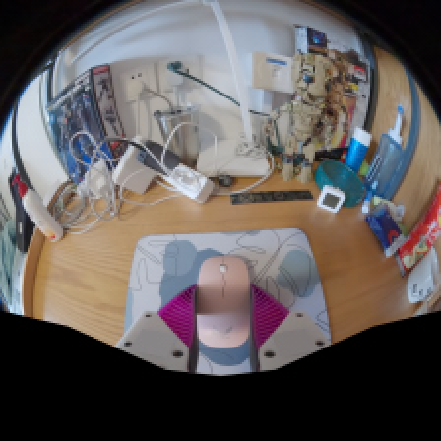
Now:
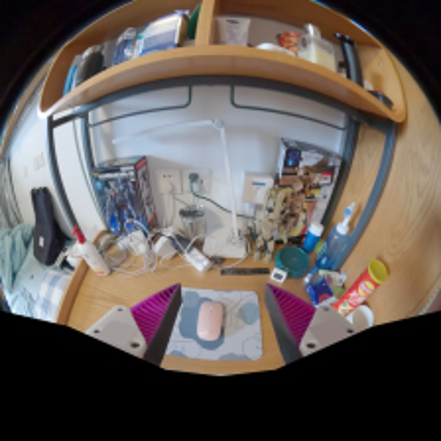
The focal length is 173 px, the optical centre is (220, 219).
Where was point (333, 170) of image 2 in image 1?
[365, 67]
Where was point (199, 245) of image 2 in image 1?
[191, 163]
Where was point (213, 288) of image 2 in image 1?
[222, 229]
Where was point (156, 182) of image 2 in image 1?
[122, 88]
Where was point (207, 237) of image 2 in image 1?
[203, 151]
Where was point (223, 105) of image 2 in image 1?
out of view
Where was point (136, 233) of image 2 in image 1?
[96, 165]
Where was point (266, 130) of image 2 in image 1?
[273, 17]
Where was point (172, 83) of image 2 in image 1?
out of view
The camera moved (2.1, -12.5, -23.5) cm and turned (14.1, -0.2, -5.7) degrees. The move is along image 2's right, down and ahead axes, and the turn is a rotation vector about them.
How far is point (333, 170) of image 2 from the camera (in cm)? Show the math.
Same point in image 1: (365, 67)
Lens distortion: too large to triangulate
Estimated depth ≈ 42.5 cm
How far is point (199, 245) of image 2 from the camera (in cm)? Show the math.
Same point in image 1: (191, 163)
Lens distortion: small
Corrected for the turn = (191, 163) rotated by (-14.1, 0.2, 5.7) degrees = (196, 205)
Parallax in y = 205 - 245 = -40 px
Pixels from centre = 205 - 219 = -14 px
Depth = (focal length · move down - pixels from centre · move ahead) / parallax = (173 · (-12.5) - (-14) · (-23.5)) / (-40) = (-2162.5 - 329) / (-40) = -2491.5 / (-40) = 62.3 cm
